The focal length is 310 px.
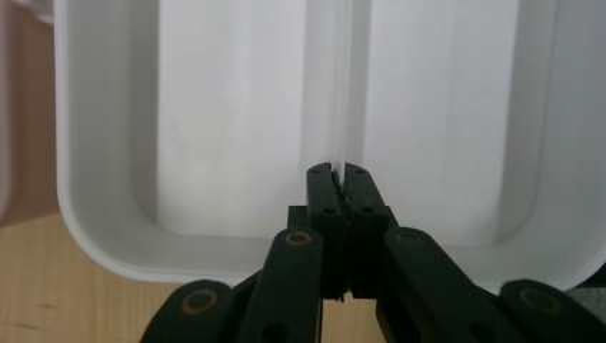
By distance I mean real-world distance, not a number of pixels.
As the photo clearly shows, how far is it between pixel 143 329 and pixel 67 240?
9.5 cm

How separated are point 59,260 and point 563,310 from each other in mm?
321

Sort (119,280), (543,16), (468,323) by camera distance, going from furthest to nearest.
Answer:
(119,280), (543,16), (468,323)

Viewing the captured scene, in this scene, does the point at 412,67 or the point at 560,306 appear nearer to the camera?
the point at 560,306

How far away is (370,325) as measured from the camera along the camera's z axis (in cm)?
23.9

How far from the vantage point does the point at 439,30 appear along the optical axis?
186 mm

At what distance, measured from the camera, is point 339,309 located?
23.9cm

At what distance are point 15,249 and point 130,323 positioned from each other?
114mm

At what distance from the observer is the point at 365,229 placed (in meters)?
0.079

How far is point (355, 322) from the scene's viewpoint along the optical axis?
240mm

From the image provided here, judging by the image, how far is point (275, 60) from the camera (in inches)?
7.25

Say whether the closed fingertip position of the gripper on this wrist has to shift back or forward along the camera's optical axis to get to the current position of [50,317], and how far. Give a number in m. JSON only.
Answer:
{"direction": "forward", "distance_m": 0.145}

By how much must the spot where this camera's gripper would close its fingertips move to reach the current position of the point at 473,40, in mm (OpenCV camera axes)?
(93, -86, 71)

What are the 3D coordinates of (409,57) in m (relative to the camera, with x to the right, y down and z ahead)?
(0.064, -0.068, 0.185)

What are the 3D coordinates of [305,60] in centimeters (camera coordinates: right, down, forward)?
(0.1, -6.6, 18.3)

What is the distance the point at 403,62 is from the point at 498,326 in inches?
6.55

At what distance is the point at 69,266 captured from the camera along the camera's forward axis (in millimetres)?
253

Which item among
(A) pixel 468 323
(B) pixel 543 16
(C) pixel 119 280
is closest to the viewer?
(A) pixel 468 323

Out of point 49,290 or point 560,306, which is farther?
point 49,290

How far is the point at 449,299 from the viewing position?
0.054 meters

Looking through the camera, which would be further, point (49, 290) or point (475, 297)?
point (49, 290)

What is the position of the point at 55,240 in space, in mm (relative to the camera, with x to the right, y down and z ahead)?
(-203, 57, 252)

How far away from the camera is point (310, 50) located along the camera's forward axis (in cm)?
18.3

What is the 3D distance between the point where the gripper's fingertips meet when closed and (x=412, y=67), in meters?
0.115

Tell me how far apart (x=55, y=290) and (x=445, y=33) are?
35.1cm

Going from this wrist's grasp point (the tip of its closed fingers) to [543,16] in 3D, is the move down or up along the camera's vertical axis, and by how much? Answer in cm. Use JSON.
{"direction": "up", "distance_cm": 10.0}

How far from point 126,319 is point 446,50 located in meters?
0.310
